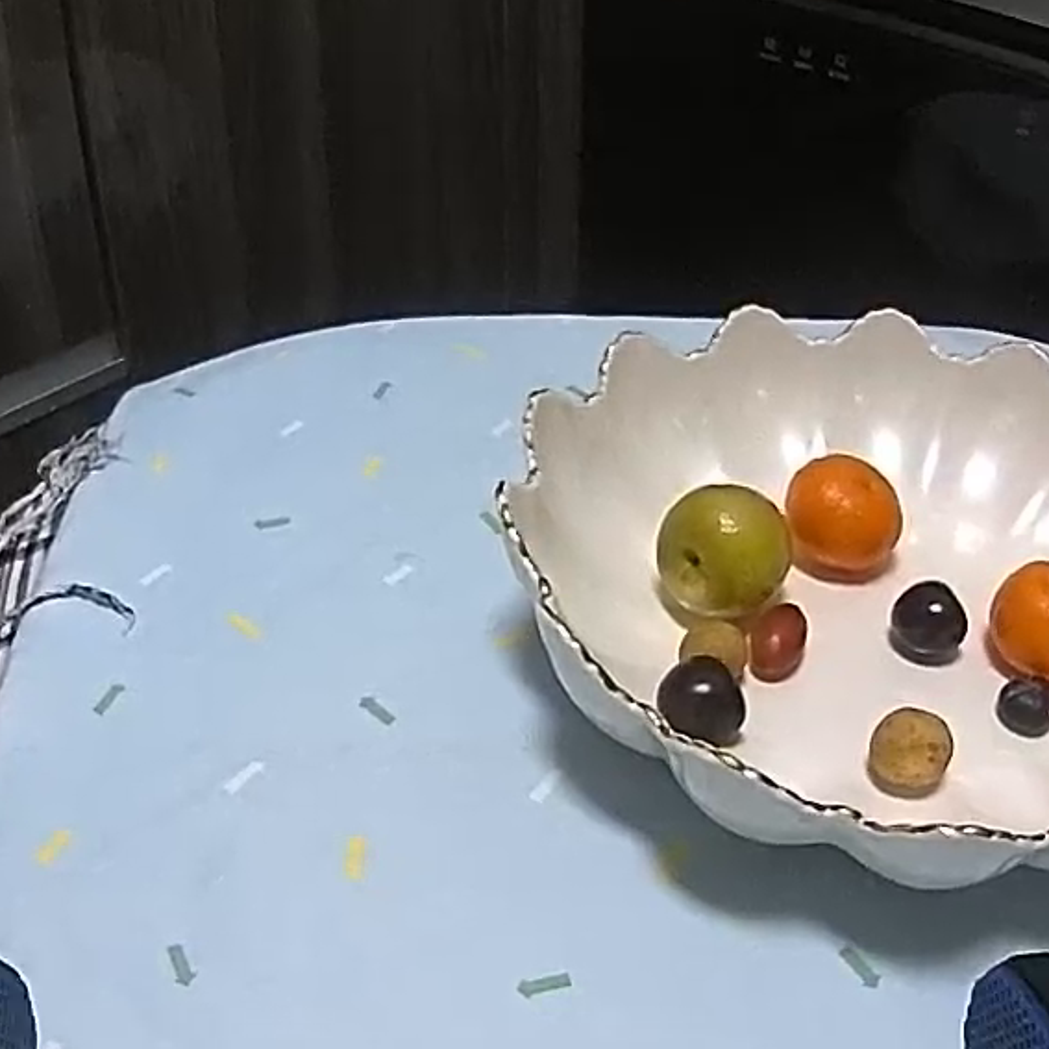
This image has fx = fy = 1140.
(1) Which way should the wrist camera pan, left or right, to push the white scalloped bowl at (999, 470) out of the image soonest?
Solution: left
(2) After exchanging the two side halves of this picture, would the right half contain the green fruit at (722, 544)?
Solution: no
